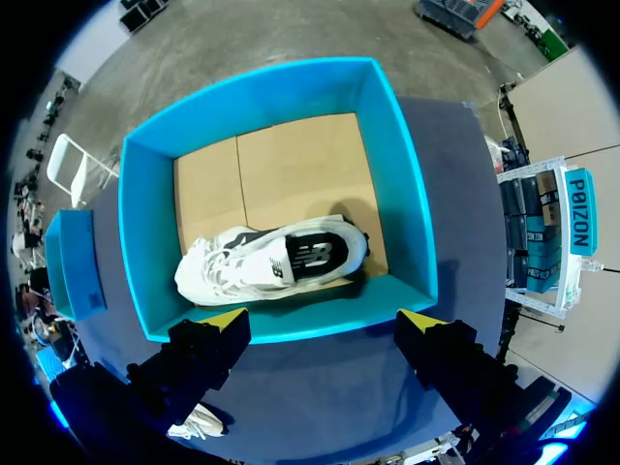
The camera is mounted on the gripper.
Operator: From this vantage point, how far off is the point at (396, 244)? A rough figure will do.
Robot: 270 mm.
Operator: From this vantage point, how far off is the white shoe at (273, 263)? A rough figure will do.
Robot: 220 mm.
Operator: How far is the point at (312, 380) from where the picture was taken? A rough figure will do.
Robot: 326 mm.
Operator: I'd like the distance from the camera to the point at (464, 113). A rough figure will do.
Robot: 322 mm.
Operator: Tell me the distance from the camera to the point at (388, 74). A rough figure will do.
Robot: 1092 mm.
Operator: Give me the difference in range between the point at (277, 180) and the point at (335, 72), the first being farther. A rough figure will do.
Robot: 116 mm.
Operator: Find the distance between the point at (416, 119) and the camera. A rough figure will do.
Robot: 320 mm.
